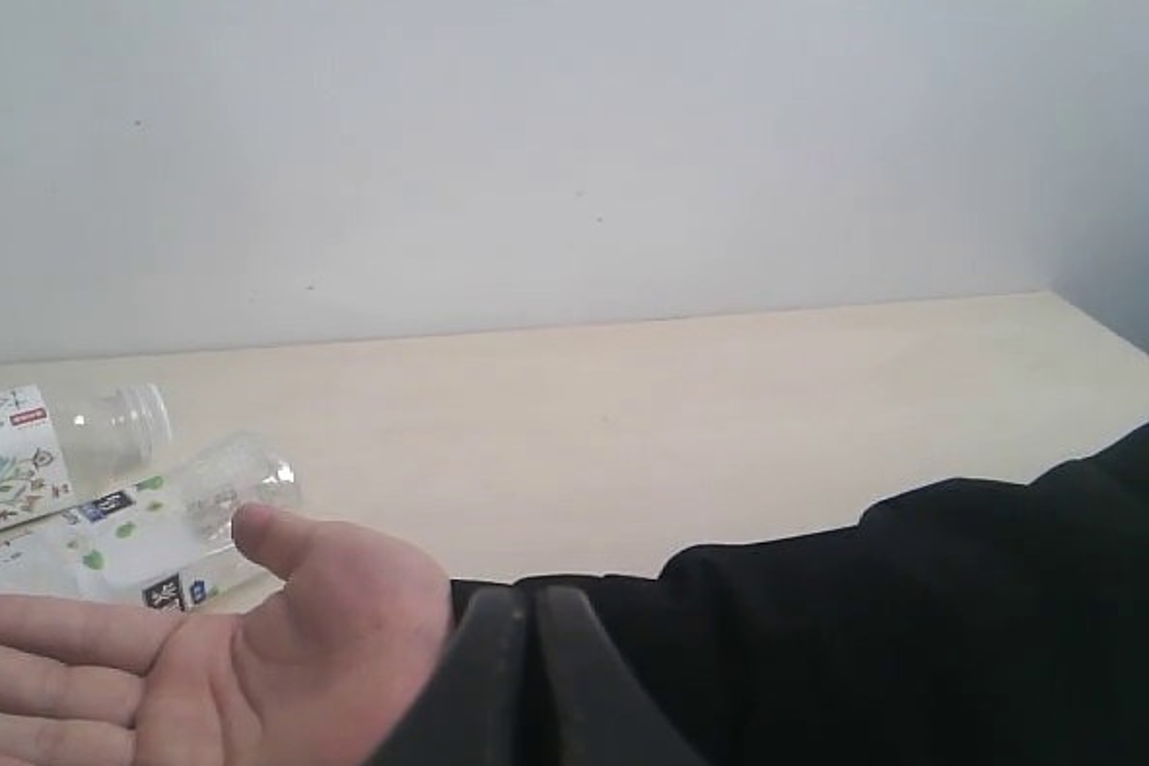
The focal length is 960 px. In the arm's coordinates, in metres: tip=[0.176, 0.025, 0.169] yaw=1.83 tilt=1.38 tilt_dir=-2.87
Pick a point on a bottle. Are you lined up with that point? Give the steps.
Bottle: at (2, 459)
Where the gripper would land, going straight down: below the picture
Offset right in the picture ≈ -0.254 m
Offset up in the picture ≈ 0.293 m
Picture right, in the arm's axes = (cos(yaw), sin(yaw)) = (cos(1.83), sin(1.83)) = (-0.256, 0.967)
Picture up, in the arm's axes = (-sin(yaw), cos(yaw)) = (-0.967, -0.256)
Move = offset right * picture right + offset up * picture up = -0.254 * (-0.256, 0.967) + 0.293 * (-0.967, -0.256) = (-0.218, -0.321) m
Target = tip + move = (0.176, 0.025) + (-0.218, -0.321) = (-0.042, -0.296) m
Length of the move = sqrt((-0.218)^2 + (-0.321)^2) = 0.388 m
Lined up (within 0.02 m)? 0.388 >= 0.02, so no
